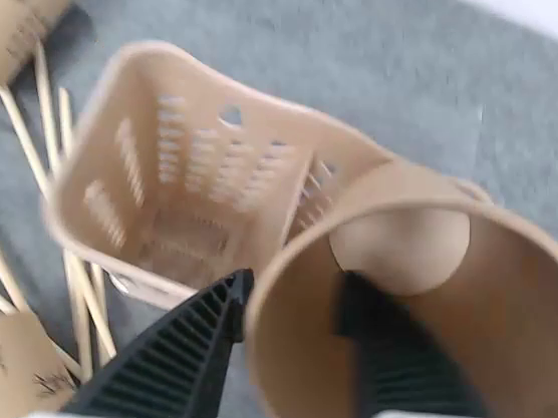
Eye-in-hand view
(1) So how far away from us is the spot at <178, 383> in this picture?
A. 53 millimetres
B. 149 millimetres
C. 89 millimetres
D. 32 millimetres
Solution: C
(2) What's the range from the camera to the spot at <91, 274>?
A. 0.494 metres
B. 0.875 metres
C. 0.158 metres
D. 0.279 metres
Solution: D
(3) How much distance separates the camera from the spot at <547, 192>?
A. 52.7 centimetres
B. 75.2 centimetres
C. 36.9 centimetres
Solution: C
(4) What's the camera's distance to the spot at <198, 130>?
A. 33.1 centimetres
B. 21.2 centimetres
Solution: B
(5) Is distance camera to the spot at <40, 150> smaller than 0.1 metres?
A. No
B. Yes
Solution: A
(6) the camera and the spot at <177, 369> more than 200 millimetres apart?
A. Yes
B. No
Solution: B
